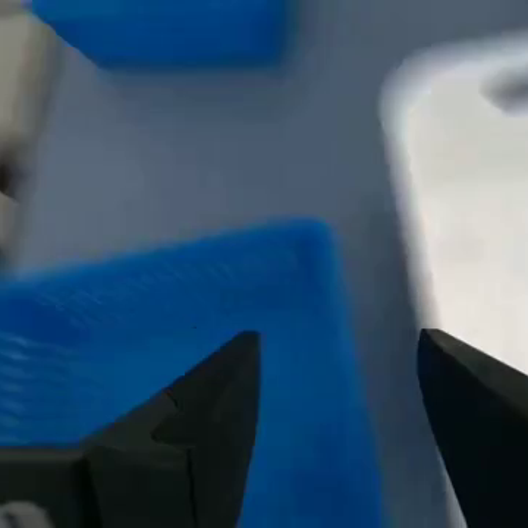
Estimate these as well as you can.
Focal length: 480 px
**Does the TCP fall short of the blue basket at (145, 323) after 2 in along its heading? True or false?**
True

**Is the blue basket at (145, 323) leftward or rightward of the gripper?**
Left!

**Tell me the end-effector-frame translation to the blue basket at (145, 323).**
3.3 in left / 2.1 in down / 4.5 in forward

